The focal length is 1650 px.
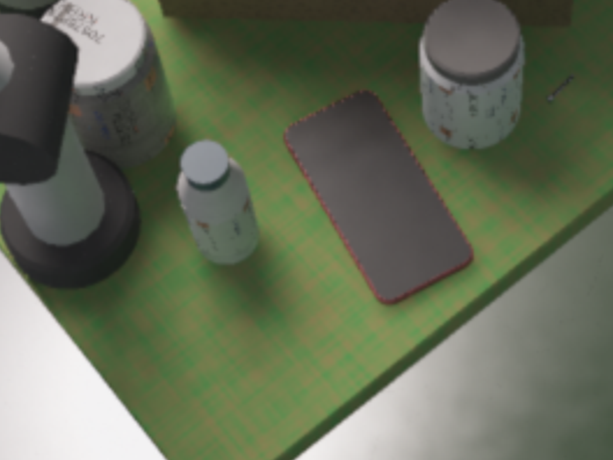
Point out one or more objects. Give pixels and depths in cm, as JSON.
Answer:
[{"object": "bottle", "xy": [217, 203], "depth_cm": 106.1}, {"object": "jar", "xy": [117, 80], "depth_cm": 107.1}]

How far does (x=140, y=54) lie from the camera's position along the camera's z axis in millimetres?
1075

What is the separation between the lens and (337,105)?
1.174m

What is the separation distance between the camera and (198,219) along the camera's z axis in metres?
1.077

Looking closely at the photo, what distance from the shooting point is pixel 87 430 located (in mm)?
2033

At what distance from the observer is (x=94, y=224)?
1115 millimetres

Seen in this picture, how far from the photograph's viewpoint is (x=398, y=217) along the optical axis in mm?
1135

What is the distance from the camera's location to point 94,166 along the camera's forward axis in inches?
44.90
